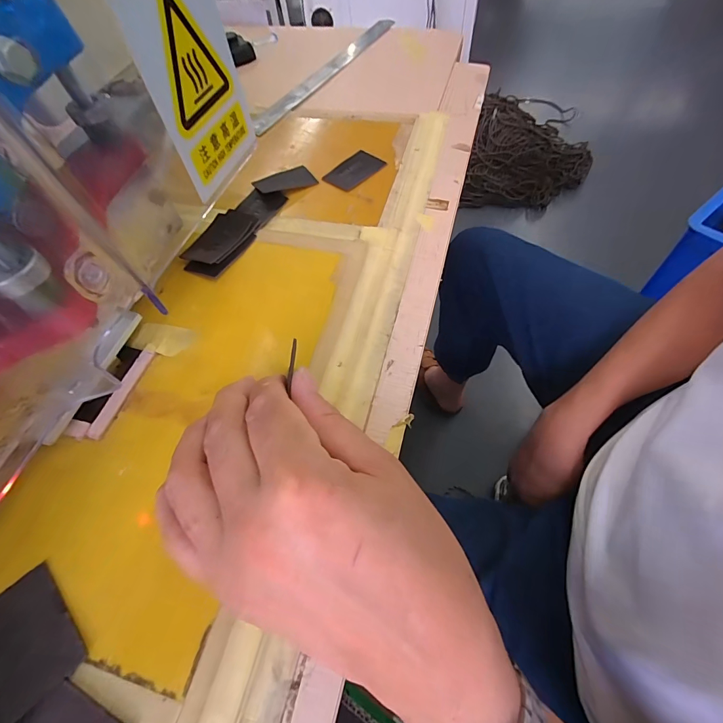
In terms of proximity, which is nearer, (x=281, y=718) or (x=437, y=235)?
(x=281, y=718)

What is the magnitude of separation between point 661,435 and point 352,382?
26.7cm

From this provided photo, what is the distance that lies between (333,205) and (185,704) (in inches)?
13.15

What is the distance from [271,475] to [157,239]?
0.210 metres

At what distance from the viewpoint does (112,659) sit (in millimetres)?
165

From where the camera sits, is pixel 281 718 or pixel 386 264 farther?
pixel 386 264

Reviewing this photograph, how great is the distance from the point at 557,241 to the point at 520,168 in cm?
35.0

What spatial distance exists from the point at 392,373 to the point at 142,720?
200 mm

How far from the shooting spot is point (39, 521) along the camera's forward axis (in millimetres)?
200

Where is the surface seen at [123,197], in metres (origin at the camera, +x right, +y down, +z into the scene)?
(-0.156, -0.108, 0.240)

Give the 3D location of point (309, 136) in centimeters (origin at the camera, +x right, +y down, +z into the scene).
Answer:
(-5.4, -23.8, 38.7)

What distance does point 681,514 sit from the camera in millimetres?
253

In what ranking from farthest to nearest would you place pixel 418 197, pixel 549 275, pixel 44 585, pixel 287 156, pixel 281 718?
pixel 549 275 > pixel 287 156 > pixel 418 197 > pixel 44 585 > pixel 281 718

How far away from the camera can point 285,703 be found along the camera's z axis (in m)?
0.160

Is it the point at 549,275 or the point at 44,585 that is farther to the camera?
the point at 549,275

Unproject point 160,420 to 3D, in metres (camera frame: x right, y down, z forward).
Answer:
(-0.123, 0.036, 0.225)

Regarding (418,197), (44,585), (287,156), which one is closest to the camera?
(44,585)

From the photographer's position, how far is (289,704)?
15.9 centimetres

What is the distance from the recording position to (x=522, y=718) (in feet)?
0.500

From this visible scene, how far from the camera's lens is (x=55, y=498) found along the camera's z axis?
207mm

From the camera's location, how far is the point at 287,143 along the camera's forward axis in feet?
1.262

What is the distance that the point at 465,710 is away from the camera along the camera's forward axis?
0.143 meters

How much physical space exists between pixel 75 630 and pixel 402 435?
0.183 m
